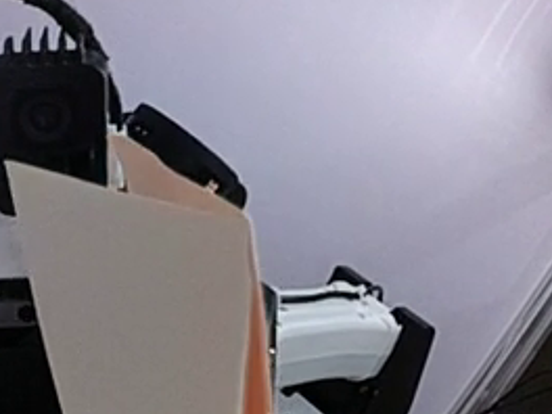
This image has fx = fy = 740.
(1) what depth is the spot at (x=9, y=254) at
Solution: It's roughly 9.1 inches from the lens.
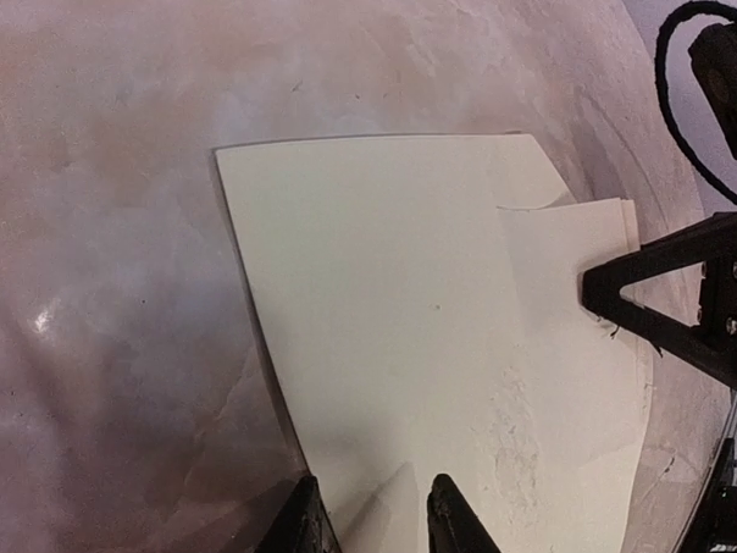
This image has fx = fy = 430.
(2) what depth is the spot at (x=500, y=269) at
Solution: It's roughly 5.7 inches from the lens.
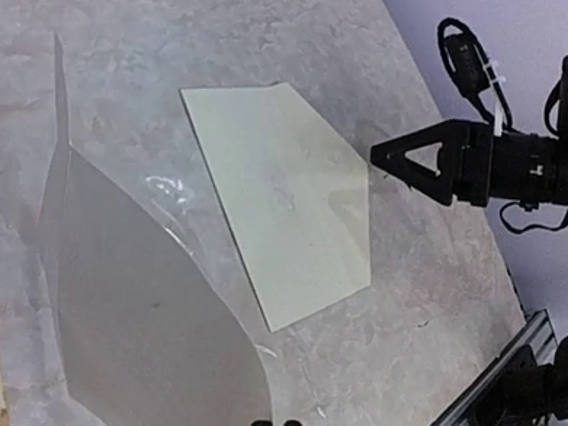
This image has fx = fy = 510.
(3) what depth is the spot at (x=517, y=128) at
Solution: It's roughly 28.7 inches from the lens.
